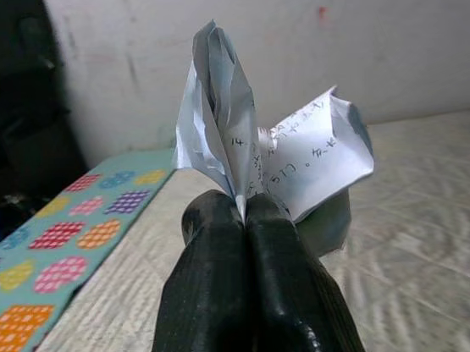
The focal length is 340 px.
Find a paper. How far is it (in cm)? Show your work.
Location: (304, 160)
Endpoints: (184, 96), (347, 186)
Apparent size = √((347 − 184)² + (186 − 96)²) = 186 px
True size ≈ 6.3 cm
Depth = focal length × true size / apparent size = 340 × 6.3 / 186 = 11.5 cm
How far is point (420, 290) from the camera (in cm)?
52.7
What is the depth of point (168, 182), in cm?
114.7
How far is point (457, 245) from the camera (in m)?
0.589
